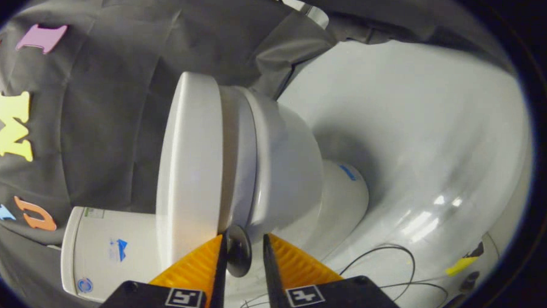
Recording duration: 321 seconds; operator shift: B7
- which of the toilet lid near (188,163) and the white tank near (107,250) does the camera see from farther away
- the white tank
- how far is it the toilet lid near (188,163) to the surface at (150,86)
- 0.781 meters
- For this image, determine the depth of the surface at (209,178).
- 0.116 meters
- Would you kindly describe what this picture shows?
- A gripper with orange and black fingers is in front of a white toilet, with a dark sheet bearing colourful letters on one side and a glossy white curved surface on the other.
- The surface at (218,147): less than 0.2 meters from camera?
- yes
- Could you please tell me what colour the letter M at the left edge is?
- Yellow
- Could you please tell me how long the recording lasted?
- The recording lasted 321 seconds.
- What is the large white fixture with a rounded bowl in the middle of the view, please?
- A toilet
